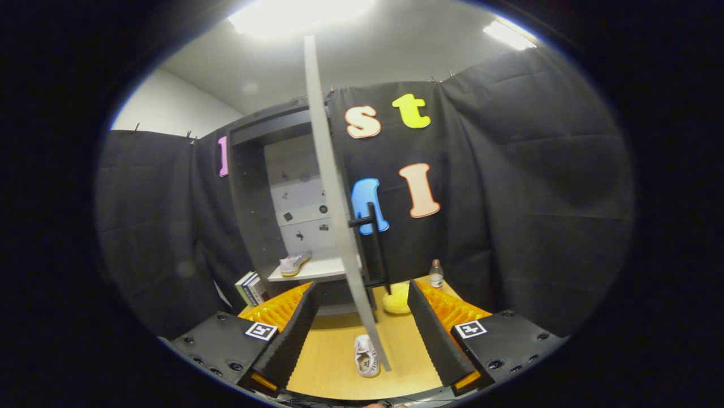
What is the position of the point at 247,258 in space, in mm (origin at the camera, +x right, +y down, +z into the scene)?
(-642, 292, 821)

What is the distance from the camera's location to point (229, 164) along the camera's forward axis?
0.46 m

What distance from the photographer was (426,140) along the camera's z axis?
0.89m

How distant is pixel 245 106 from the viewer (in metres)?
1.09

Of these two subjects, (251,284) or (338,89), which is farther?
(338,89)

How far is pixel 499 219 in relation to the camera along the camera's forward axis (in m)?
0.75

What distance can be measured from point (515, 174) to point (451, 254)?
1.916 ft

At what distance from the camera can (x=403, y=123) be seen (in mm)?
879

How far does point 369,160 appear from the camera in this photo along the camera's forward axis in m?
0.90

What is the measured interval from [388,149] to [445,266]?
2.555 ft

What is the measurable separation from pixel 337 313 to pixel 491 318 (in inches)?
25.48

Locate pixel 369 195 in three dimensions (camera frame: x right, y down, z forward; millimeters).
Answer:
(12, -92, 912)

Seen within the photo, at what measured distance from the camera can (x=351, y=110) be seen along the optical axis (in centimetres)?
86.1

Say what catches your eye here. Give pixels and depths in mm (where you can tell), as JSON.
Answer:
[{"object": "table", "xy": [334, 369]}, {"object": "white shoe", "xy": [366, 356]}, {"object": "cabinet door", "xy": [334, 192]}, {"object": "shelf", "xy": [314, 270], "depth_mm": 586}]

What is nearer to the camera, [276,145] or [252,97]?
[276,145]

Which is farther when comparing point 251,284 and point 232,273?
point 232,273

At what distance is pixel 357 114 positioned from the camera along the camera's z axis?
867 mm

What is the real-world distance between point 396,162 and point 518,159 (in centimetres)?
62.0
